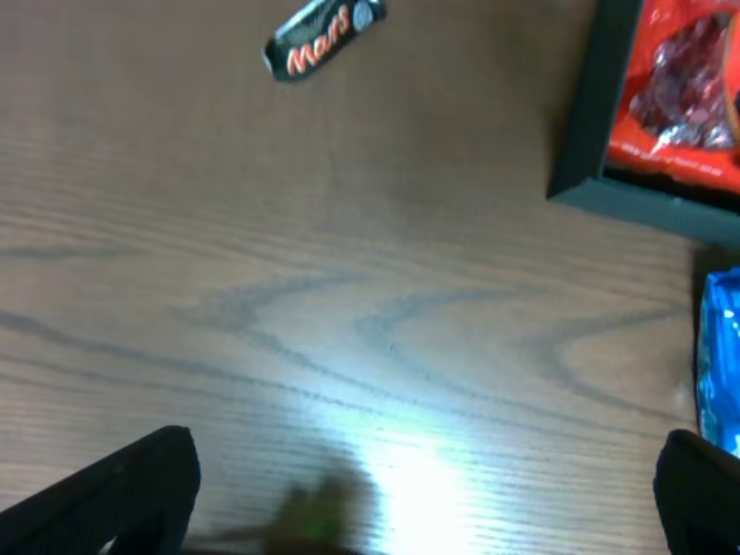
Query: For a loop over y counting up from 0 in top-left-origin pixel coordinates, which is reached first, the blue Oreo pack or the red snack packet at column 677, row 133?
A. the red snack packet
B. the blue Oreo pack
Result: A
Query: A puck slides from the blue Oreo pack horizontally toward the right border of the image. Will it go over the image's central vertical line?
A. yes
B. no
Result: B
